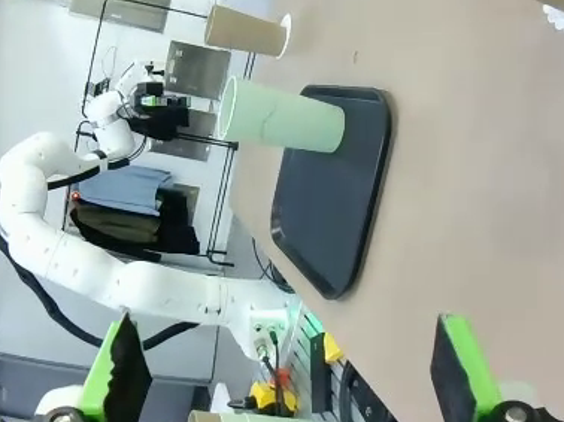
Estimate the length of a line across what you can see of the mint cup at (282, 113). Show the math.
Physical span ~ 6.7 cm
Endpoints: (278, 145), (286, 93)
Span in the image = sqrt((286 - 278)**2 + (145 - 93)**2) = 53 px
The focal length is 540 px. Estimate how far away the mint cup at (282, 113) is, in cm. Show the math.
Distance = focal length * physical span / span in the image = 540 * 6.7 / 53 = 68.3 cm
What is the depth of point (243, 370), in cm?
394.9
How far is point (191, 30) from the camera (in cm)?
428.9
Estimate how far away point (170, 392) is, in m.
4.83
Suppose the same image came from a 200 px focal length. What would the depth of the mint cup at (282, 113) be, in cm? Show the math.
Distance = focal length * physical span / span in the image = 200 * 6.7 / 53 = 25.3 cm
